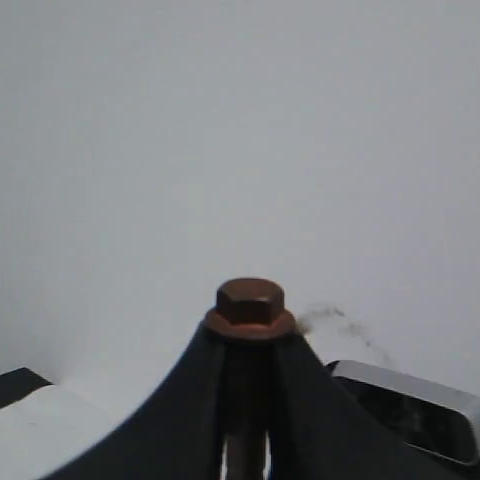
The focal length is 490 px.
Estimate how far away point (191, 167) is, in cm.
51.2
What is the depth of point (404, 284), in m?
0.440
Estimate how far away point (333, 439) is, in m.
0.070
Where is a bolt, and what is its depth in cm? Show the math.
Position in the image: (246, 300)
Opposite edges: (216, 301), (283, 301)
Size in pixels = 283 - 216 = 67 px
Real size ≈ 1.5 cm
Depth = focal length × real size / size in pixels = 490 × 1.5 / 67 = 11.0 cm
